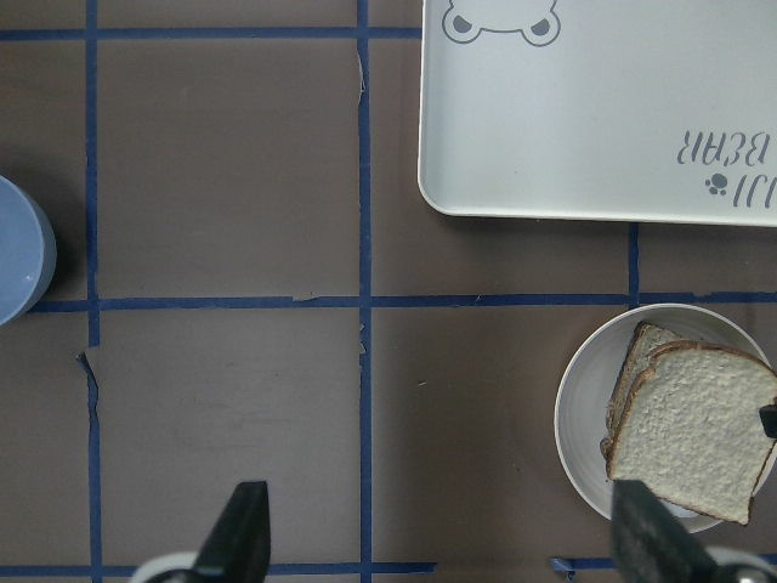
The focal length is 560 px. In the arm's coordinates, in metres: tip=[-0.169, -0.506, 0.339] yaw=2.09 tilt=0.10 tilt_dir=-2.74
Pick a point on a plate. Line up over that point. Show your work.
Plate: pixel (577, 425)
Where the gripper would land: (401, 356)
Gap right in the picture ≈ 0.154 m
Gap up in the picture ≈ -0.061 m
Picture right, in the arm's axes = (cos(yaw), sin(yaw)) = (cos(2.09), sin(2.09)) = (-0.496, 0.868)
Picture up, in the arm's axes = (-sin(yaw), cos(yaw)) = (-0.868, -0.496)
Move = gap right · picture right + gap up · picture up = 0.154 · (-0.496, 0.868) + (-0.061) · (-0.868, -0.496) = (-0.023, 0.164) m
New position = tip + move = (-0.169, -0.506) + (-0.023, 0.164) = (-0.192, -0.342) m
Length of the move = √((-0.023)² + 0.164²) = 0.166 m
Lined up already (within 0.02 m)? 0.166 ≥ 0.02, so no
